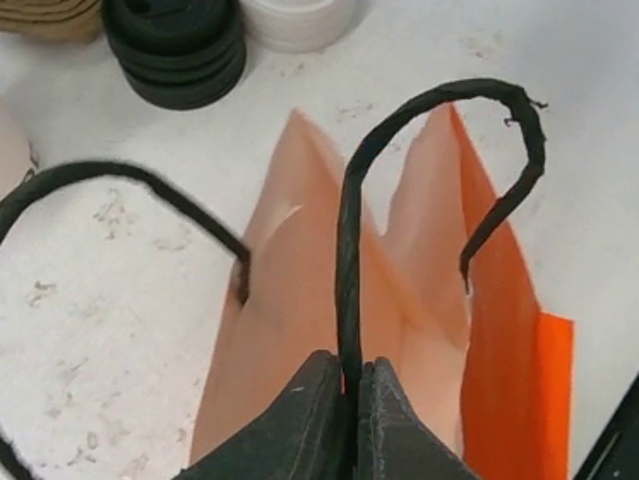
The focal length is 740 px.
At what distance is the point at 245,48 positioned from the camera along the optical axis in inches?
22.07

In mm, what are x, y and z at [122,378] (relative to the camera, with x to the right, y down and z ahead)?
(-125, 89, 481)

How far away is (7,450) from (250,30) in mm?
325

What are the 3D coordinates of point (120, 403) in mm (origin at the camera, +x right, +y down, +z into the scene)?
(-125, 104, 476)

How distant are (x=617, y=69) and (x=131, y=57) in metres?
0.347

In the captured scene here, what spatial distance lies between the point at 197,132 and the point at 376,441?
46.5 cm

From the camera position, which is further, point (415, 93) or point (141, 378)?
point (415, 93)

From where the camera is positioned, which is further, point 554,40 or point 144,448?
point 554,40

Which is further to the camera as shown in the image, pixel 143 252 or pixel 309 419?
pixel 143 252

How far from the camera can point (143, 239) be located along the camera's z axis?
1.685 feet

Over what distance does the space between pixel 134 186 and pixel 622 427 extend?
1.199ft

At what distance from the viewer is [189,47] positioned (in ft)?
1.619

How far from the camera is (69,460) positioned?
46.5 centimetres

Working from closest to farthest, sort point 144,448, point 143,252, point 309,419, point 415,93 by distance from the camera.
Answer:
point 309,419 < point 144,448 < point 143,252 < point 415,93

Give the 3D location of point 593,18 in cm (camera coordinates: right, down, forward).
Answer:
(21.0, -16.9, 56.1)

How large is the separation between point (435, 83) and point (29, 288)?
1.038 feet

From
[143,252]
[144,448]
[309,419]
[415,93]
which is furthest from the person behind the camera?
[415,93]

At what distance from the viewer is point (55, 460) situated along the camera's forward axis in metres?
0.466

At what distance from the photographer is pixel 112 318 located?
496 millimetres

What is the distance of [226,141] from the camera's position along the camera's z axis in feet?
1.760

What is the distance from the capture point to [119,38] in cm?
49.6

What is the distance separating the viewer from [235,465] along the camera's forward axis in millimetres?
88

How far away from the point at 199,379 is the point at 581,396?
24.7cm
